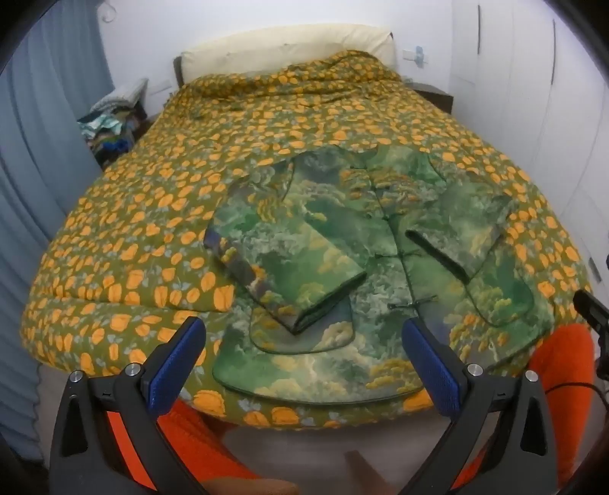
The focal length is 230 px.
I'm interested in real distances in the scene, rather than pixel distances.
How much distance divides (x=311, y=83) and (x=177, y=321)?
1265mm

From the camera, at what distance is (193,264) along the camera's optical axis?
16.05 inches

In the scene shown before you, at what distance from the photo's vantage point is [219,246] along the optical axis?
382 millimetres

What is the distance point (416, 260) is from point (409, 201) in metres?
0.169

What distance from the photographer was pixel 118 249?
1.458ft

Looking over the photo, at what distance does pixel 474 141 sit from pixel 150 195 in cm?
111.7

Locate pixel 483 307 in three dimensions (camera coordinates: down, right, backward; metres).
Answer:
(0.077, 0.270, -0.271)

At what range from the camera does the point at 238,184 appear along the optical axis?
20.04 inches

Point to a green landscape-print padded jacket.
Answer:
(362,243)

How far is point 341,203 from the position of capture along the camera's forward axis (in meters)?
0.466

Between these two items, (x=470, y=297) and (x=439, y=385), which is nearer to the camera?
(x=439, y=385)

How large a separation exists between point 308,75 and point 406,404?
1.400 meters

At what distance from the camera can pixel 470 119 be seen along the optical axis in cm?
132.0

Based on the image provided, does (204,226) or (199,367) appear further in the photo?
(204,226)

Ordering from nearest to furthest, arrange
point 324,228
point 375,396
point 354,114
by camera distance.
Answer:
1. point 375,396
2. point 324,228
3. point 354,114

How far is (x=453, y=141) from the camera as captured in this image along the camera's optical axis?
0.638 metres

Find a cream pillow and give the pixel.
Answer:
[289,45]

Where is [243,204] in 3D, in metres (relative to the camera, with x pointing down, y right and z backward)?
(-0.104, -0.121, -0.464)

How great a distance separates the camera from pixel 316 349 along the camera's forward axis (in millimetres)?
252
